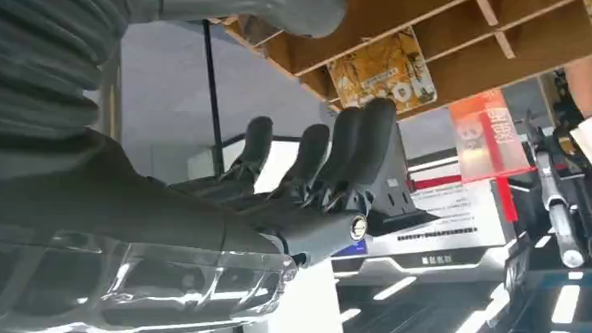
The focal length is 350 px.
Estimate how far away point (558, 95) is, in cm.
204.6
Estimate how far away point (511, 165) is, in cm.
42.0
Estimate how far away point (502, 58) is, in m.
0.181
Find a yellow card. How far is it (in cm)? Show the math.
Location: (384, 73)
Endpoints: (338, 97), (425, 63)
Span in pixels = sqrt((425 - 338)**2 + (97 - 63)**2) = 93 px
Real span ~ 5.3 cm
Depth = focal length * real span / span in pixels = 350 * 5.3 / 93 = 19.9 cm
